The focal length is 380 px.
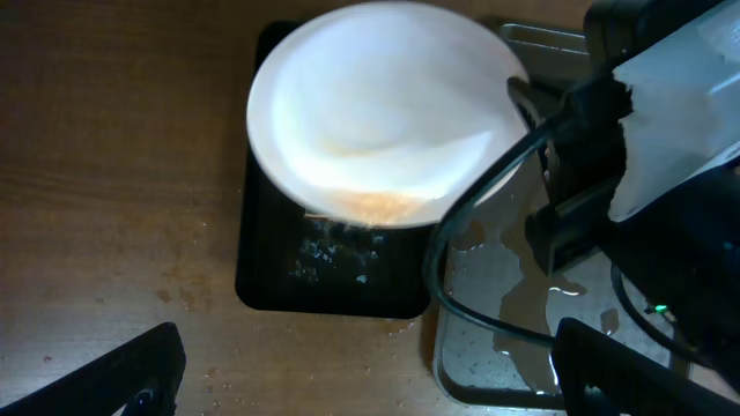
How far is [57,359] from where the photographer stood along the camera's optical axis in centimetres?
36.7

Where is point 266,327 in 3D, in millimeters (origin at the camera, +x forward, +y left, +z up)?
(389, 110, -124)

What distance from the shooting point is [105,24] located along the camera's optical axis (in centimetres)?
37.0

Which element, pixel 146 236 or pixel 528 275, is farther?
pixel 528 275

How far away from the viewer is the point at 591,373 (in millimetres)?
78

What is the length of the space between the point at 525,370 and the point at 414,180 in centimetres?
28.5

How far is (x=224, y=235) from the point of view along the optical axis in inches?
15.10

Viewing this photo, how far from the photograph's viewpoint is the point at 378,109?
23.6 centimetres

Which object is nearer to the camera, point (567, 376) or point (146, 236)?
point (567, 376)

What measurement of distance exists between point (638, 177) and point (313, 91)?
167mm

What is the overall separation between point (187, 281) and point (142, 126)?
0.16 meters

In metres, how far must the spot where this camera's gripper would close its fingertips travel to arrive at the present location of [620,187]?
0.12

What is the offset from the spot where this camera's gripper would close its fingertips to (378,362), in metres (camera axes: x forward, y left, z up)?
(0.308, -0.008, -0.132)

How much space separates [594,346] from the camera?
80 mm

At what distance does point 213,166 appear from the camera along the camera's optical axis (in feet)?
1.25

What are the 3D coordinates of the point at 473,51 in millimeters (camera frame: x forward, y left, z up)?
(213, -58, 89)

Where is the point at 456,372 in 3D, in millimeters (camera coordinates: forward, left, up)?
(411, -92, -180)

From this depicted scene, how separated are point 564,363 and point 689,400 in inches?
1.15

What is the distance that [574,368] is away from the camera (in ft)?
0.28

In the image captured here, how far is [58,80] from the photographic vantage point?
366 mm

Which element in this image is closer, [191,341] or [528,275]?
[191,341]

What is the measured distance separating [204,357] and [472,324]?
0.28 m

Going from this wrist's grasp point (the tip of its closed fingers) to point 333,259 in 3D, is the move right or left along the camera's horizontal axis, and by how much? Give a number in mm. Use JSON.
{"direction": "left", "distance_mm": 40}

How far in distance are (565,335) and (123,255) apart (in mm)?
410

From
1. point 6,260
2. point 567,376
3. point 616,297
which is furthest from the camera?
point 616,297

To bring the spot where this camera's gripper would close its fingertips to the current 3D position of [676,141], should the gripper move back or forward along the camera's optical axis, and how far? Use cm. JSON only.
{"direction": "forward", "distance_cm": 2.2}

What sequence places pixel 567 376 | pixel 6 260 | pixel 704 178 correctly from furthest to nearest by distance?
pixel 6 260
pixel 704 178
pixel 567 376
